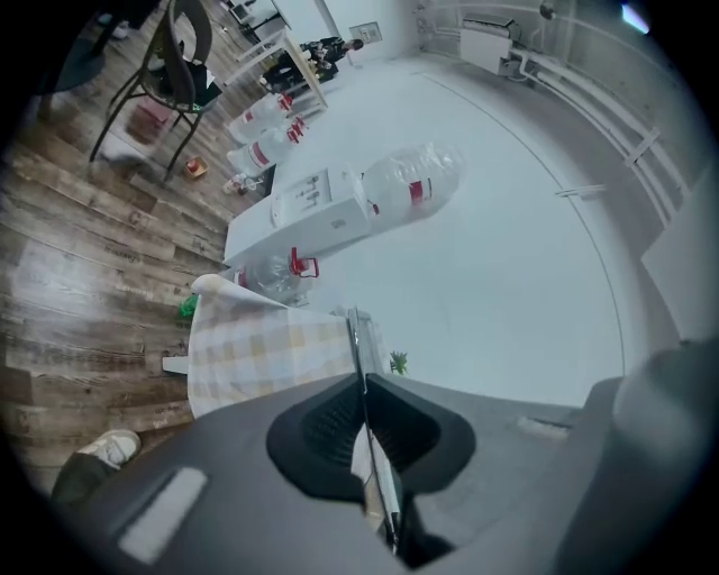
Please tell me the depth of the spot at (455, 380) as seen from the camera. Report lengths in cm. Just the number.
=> 61.0
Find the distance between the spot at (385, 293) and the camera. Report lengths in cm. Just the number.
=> 79.0
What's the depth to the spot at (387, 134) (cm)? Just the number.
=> 105.8
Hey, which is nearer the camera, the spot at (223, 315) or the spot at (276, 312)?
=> spot at (276, 312)
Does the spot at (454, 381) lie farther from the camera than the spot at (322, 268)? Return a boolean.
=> False
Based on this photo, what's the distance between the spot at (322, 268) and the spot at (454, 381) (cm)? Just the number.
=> 84.4
